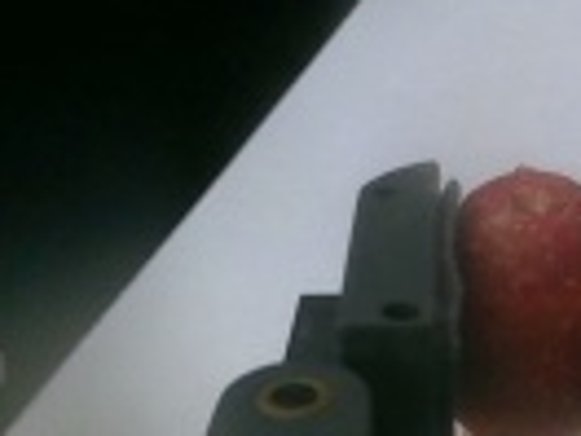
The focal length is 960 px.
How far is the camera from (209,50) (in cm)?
110.4

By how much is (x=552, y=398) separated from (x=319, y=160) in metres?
0.39

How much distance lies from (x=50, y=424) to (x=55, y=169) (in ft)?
2.01

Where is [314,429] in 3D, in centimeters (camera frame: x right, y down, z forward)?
(0.2, 1.5, 7.0)

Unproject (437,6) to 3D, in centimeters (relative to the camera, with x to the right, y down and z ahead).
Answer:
(7.7, -11.0, 48.8)

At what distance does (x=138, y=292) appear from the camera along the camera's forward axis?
0.53 m

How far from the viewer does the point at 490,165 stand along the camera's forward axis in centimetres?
35.9

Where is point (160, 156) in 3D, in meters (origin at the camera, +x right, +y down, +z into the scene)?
(-0.141, -0.070, 1.106)

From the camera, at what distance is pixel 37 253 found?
42.71 inches

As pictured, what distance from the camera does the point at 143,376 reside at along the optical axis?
46.1cm

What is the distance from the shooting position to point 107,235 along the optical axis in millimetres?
1103

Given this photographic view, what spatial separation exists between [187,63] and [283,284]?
2.356 ft

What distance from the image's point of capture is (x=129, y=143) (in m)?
1.09

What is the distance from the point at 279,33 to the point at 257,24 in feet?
0.09

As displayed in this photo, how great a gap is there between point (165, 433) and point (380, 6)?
27.1cm

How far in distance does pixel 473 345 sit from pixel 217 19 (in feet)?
3.42

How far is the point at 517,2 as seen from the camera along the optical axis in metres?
0.43

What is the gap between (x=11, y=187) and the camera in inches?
42.04
